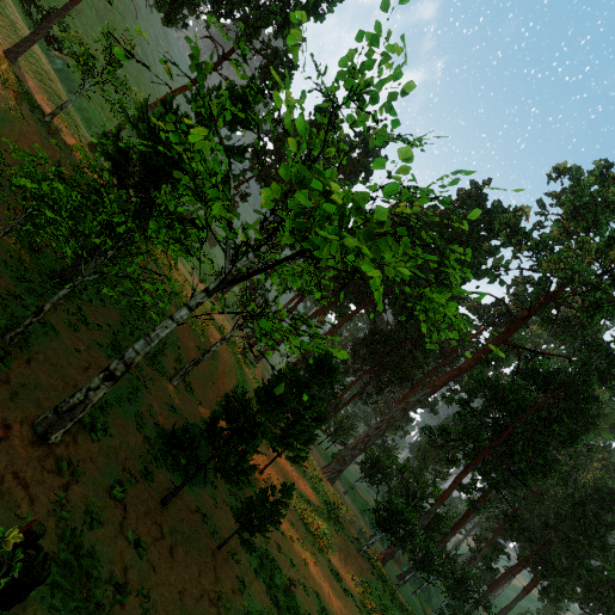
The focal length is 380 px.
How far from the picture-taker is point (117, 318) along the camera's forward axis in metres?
21.2

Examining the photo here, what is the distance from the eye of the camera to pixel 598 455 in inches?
2315

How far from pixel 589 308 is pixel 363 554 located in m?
29.0

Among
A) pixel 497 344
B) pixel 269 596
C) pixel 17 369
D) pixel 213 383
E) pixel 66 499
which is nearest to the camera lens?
pixel 66 499

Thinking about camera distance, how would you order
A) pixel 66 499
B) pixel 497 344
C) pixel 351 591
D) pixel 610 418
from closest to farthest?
pixel 66 499 < pixel 351 591 < pixel 497 344 < pixel 610 418

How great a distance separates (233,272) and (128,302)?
14684 millimetres

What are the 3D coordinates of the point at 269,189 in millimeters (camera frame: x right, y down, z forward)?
(-640, -1866, 6211)

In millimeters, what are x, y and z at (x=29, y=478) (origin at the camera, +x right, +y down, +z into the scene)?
(-6608, 4058, 8333)

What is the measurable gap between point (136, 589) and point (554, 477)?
45383 mm

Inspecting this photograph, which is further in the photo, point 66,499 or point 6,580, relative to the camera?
point 66,499

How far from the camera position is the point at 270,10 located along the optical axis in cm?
3360

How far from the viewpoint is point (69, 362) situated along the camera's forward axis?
13.8 meters

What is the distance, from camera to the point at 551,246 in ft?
126

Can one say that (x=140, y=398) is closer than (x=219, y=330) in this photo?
Yes

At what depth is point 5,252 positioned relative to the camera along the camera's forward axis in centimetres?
1651

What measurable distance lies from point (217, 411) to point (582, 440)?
3466 centimetres

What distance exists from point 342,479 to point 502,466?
20.1m

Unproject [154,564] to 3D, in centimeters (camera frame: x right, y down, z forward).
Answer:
(-447, 749, 1035)

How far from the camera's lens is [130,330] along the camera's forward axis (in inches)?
844

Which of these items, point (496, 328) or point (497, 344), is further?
point (496, 328)

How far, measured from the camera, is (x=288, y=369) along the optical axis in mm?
21522

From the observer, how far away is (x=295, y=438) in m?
20.9

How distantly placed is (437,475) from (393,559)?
17.7 m
